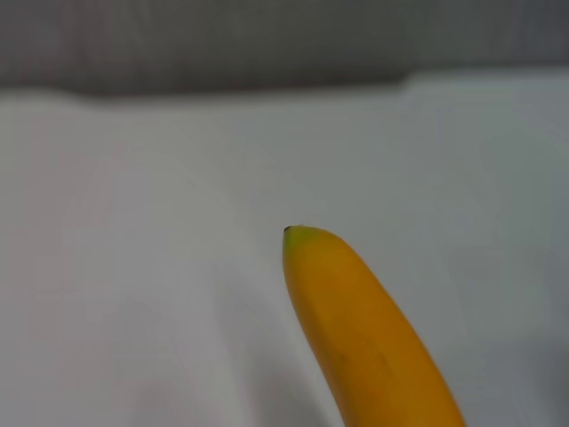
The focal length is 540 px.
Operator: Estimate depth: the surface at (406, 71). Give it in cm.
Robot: 48.1 centimetres
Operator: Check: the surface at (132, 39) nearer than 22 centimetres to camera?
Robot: no
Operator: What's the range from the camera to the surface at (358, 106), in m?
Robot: 0.471 metres
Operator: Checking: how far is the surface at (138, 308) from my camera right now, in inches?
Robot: 11.6 inches
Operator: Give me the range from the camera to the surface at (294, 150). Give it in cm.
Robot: 41.4 centimetres
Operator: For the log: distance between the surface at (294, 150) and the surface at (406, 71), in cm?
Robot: 14.4 centimetres
